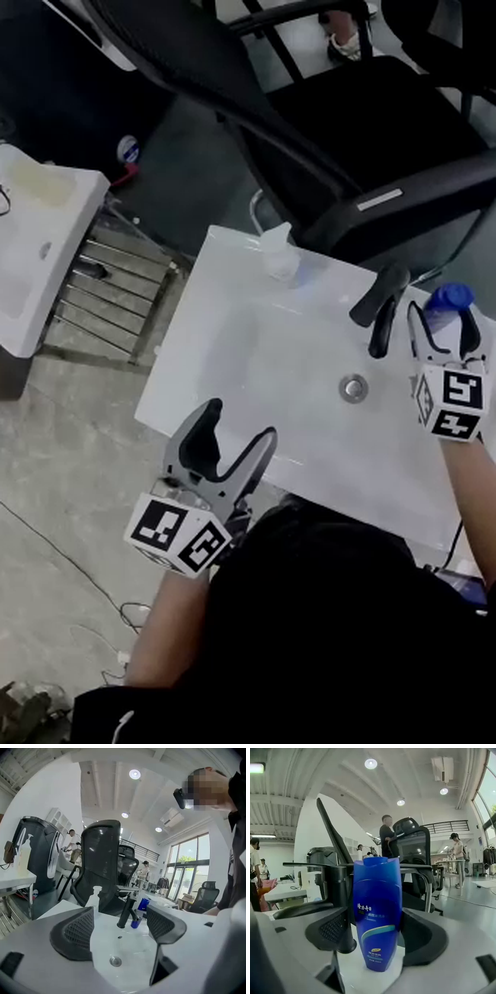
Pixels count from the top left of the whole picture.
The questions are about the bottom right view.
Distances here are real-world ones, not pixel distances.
> distance point (346, 836) and point (340, 884)
approx 3.201 m
> Of point (404, 833) and point (371, 806), which lies nearer to the camera?
Point (404, 833) is closest.
> Check whether the blue bottle at (377, 912) lies at a greater depth than point (346, 836). Yes or no?
no
> From this vantage point, how far off is point (340, 884)?
I'd estimate 0.117 m.
> Is point (379, 940) located more distant from the camera compared to point (311, 811)? Yes or no?
no
> Please estimate how far point (379, 940) lies from the blue bottle at (377, 912).
Around 0.036 m, point to point.
> What's the depth to point (311, 888)?
Looks like 0.210 m.
